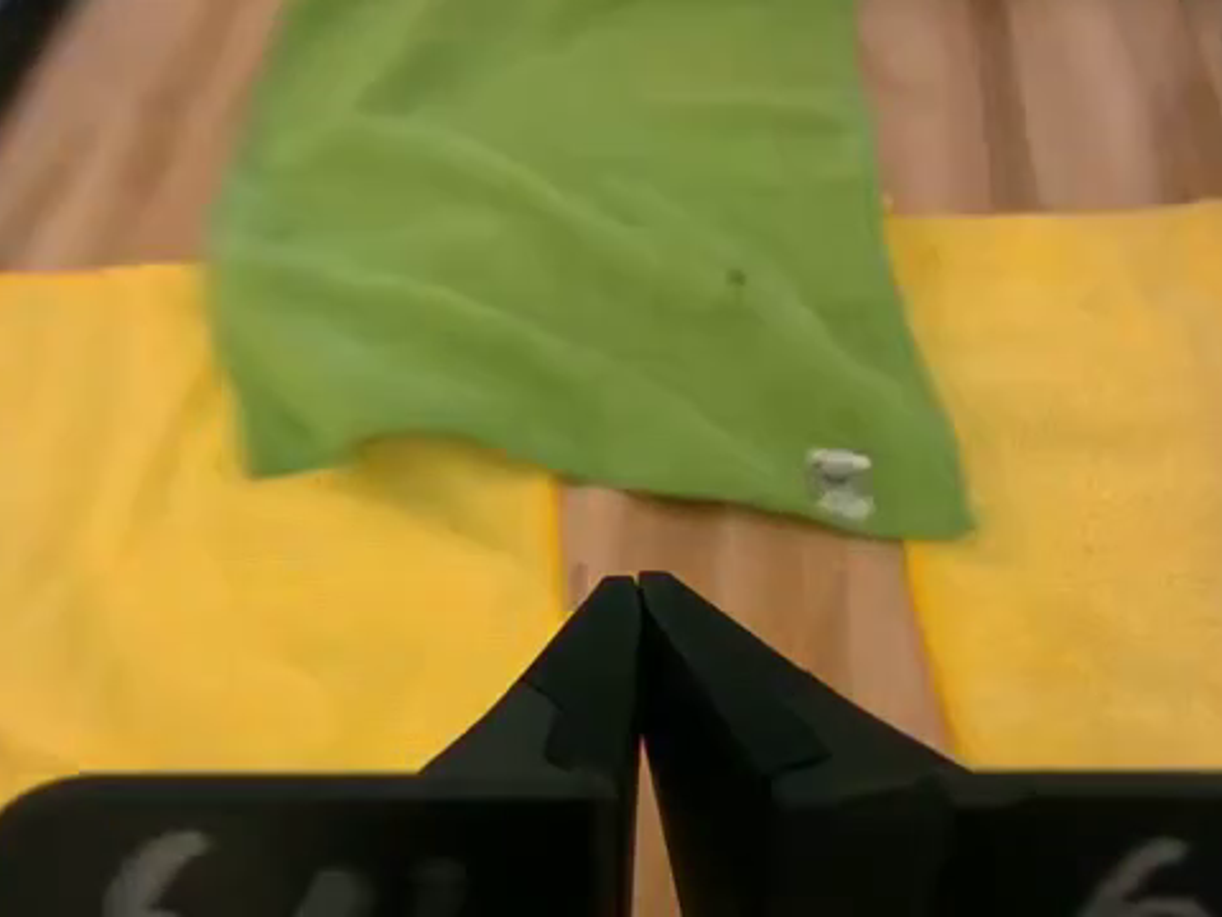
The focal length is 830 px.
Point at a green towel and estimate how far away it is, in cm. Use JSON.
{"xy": [551, 255], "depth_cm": 33.8}
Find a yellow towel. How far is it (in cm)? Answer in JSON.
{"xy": [143, 610], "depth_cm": 28.5}
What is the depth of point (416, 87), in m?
0.395
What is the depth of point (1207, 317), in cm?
32.6
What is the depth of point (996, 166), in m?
0.369
